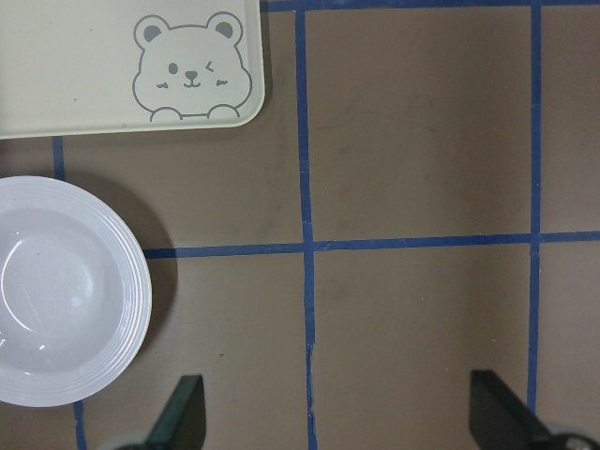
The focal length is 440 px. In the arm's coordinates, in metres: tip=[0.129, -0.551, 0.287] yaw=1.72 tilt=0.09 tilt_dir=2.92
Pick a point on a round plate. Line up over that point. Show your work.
Round plate: pixel (76, 291)
Where the gripper would land: (305, 273)
Error right in the image ~ -0.234 m
Error up in the image ~ -0.012 m
Image right, in the arm's axes = (cos(yaw), sin(yaw)) = (cos(1.72), sin(1.72)) = (-0.149, 0.989)
Image up, in the arm's axes = (-sin(yaw), cos(yaw)) = (-0.989, -0.149)
Move = error right * image right + error up * image up = -0.234 * (-0.149, 0.989) + (-0.012) * (-0.989, -0.149) = (0.047, -0.230) m
New position = tip + move = (0.129, -0.551) + (0.047, -0.230) = (0.176, -0.781) m
Length of the move = sqrt(0.047**2 + (-0.230)**2) = 0.235 m
Lined up before moving (within 0.02 m)? 0.235 >= 0.02, so no
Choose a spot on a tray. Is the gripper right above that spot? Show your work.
Tray: pixel (90, 66)
Where the gripper would land: (305, 273)
Error right in the image ~ -0.206 m
Error up in the image ~ 0.211 m
Image right, in the arm's axes = (cos(yaw), sin(yaw)) = (cos(1.72), sin(1.72)) = (-0.149, 0.989)
Image up, in the arm's axes = (-sin(yaw), cos(yaw)) = (-0.989, -0.149)
Move = error right * image right + error up * image up = -0.206 * (-0.149, 0.989) + 0.211 * (-0.989, -0.149) = (-0.178, -0.235) m
New position = tip + move = (0.129, -0.551) + (-0.178, -0.235) = (-0.049, -0.786) m
Length of the move = sqrt((-0.178)**2 + (-0.235)**2) = 0.295 m
Lined up (within 0.02 m)? 0.295 >= 0.02, so no
